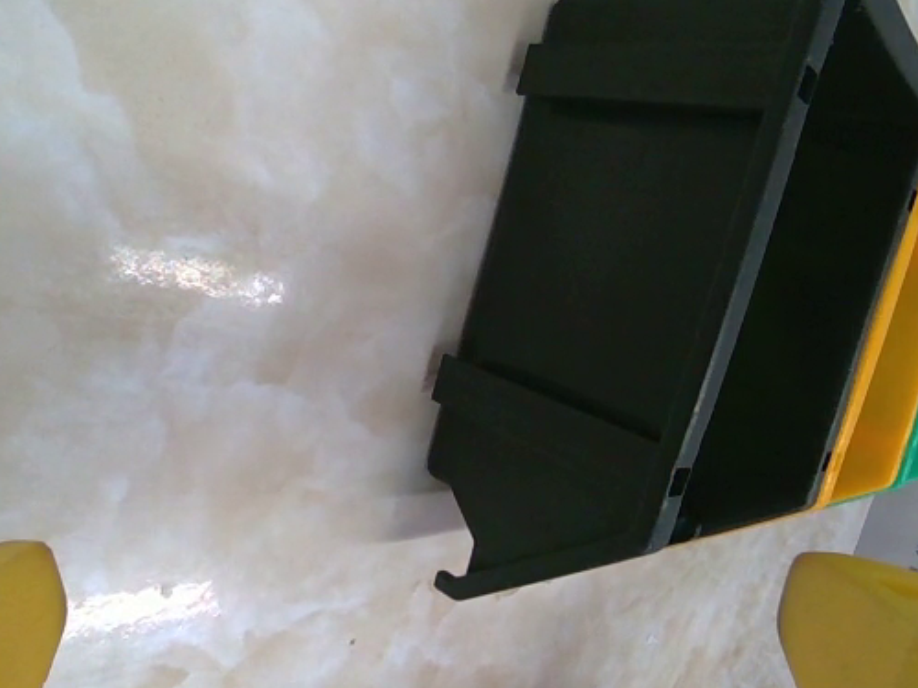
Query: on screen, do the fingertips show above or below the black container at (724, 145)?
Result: below
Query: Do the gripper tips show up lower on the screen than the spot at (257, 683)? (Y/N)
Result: N
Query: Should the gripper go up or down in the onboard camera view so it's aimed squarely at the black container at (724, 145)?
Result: up
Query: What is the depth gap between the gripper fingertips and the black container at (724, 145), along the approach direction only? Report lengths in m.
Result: 0.094
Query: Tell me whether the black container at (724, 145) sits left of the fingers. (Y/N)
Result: N
